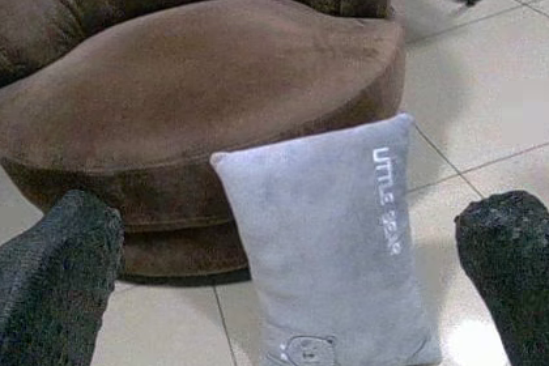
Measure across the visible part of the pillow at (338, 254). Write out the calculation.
Physical span ≈ 23.4 cm
Opposite edges: (251, 273), (411, 240)
Span in the image = √((411 − 251)² + (273 − 240)²) = 163 px
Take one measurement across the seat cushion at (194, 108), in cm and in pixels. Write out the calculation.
Physical span ≈ 64.7 cm
Opposite edges: (34, 202), (352, 18)
Span in the image = √((352 − 34)² + (202 − 18)²) = 367 px
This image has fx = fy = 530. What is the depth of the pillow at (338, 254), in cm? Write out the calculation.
Distance from the camera = focal length × physical span ÷ span in the image = 530 × 23.4 ÷ 163 = 76.1 cm
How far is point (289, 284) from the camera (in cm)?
75.8
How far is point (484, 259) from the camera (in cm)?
9.8
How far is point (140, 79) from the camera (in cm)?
86.7
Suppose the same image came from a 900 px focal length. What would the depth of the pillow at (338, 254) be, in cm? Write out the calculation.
Distance from the camera = focal length × physical span ÷ span in the image = 900 × 23.4 ÷ 163 = 129.2 cm
